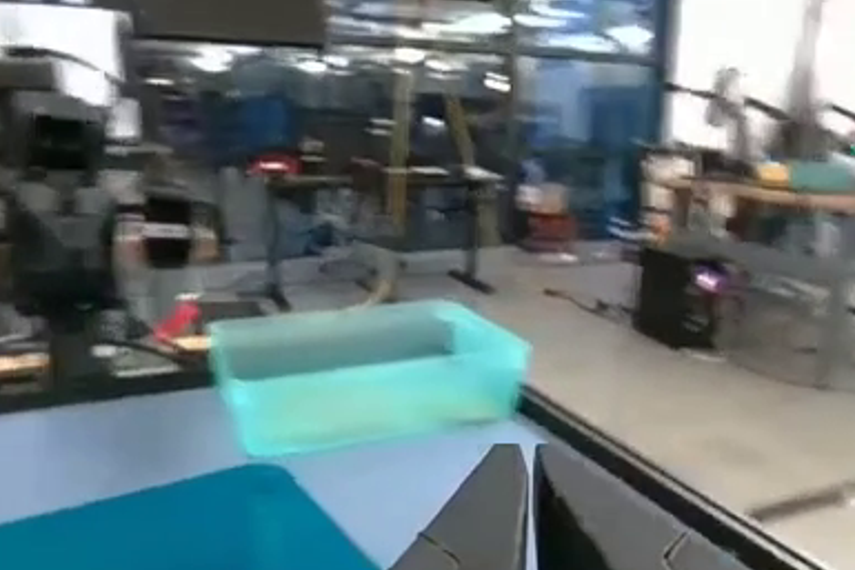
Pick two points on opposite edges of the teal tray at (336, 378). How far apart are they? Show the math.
Real size ≈ 25.6 cm
Edge pixels: (221, 391), (530, 358)
Apparent size = √((530 - 221)² + (391 - 358)²) = 311 px
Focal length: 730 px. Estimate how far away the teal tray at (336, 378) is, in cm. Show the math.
Distance from the camera = focal length × real size / apparent size = 730 × 25.6 / 311 = 60.1 cm
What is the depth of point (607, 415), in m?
2.822
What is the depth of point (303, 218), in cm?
457.8
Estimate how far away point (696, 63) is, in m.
4.749
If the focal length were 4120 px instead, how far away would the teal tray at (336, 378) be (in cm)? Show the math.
Distance from the camera = focal length × real size / apparent size = 4120 × 25.6 / 311 = 339.1 cm
